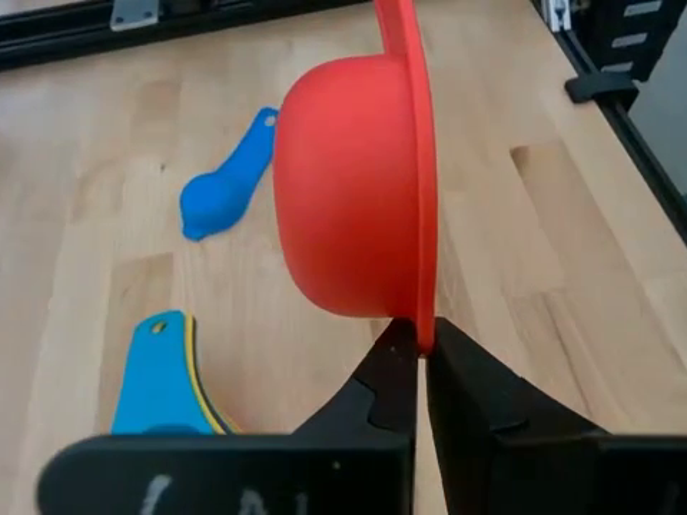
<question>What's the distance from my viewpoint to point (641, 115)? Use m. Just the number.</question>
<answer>1.507</answer>
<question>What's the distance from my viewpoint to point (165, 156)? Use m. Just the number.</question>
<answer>0.429</answer>
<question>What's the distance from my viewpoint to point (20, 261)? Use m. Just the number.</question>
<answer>0.389</answer>
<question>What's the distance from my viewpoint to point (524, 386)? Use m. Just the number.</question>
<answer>0.068</answer>
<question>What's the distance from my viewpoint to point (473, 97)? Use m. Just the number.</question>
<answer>0.414</answer>
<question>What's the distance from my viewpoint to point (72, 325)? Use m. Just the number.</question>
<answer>0.350</answer>
